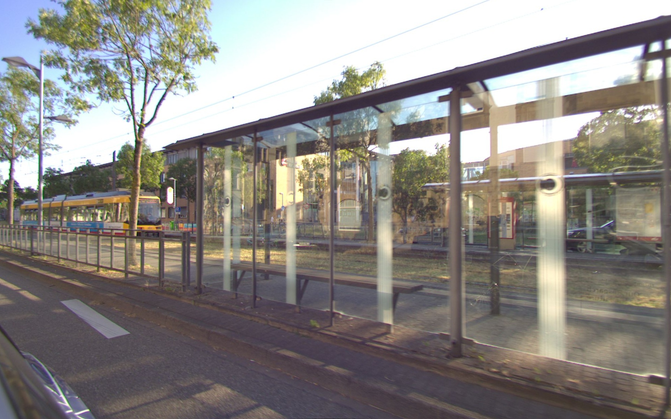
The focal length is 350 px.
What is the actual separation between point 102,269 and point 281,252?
8.15 meters

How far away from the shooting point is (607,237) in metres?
13.4

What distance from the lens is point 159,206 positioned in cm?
2402

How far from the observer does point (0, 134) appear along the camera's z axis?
49.4ft

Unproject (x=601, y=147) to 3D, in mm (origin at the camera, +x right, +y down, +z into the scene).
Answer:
(15202, -3416, 20148)

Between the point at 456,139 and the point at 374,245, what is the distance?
1316cm

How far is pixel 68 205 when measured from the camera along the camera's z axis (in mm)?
28306

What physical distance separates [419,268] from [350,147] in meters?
5.66

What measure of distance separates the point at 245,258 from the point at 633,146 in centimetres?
1898

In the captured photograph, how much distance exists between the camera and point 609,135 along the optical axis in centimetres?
1858

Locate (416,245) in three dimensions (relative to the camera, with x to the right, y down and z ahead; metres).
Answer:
(3.65, 1.58, 15.86)

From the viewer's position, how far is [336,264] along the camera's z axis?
1143 centimetres

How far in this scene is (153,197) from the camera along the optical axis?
74.9ft

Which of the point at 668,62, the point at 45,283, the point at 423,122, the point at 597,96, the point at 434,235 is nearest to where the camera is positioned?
the point at 668,62

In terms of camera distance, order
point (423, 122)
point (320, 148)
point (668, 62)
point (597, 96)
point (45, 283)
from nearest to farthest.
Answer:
point (668, 62) < point (597, 96) < point (423, 122) < point (320, 148) < point (45, 283)

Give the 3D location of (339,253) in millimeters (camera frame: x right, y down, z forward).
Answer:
(172, 1811, 14636)

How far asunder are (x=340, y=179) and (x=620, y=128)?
20.9m

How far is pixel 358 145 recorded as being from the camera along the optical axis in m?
5.70

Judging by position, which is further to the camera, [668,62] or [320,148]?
[320,148]

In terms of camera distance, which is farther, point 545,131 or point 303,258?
point 303,258

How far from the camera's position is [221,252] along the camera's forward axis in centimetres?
1553

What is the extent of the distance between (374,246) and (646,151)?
1476 centimetres

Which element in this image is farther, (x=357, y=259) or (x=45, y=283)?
(x=357, y=259)
